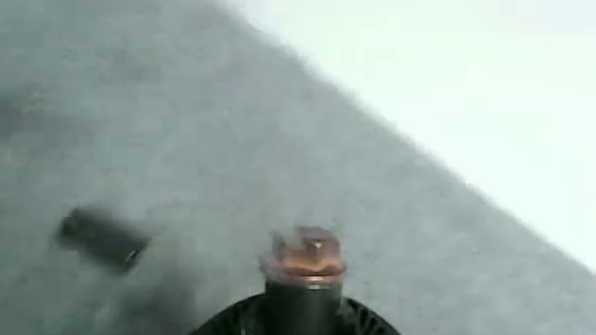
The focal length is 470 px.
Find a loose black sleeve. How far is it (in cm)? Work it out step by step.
Location: (101, 238)
Endpoints: (65, 217), (139, 256)
Apparent size = √((139 − 65)² + (256 − 217)²) = 84 px
True size ≈ 3.6 cm
Distance = focal length × true size ÷ apparent size = 470 × 3.6 ÷ 84 = 20.1 cm
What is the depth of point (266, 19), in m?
0.463
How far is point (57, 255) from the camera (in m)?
0.209
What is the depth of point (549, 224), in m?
0.420
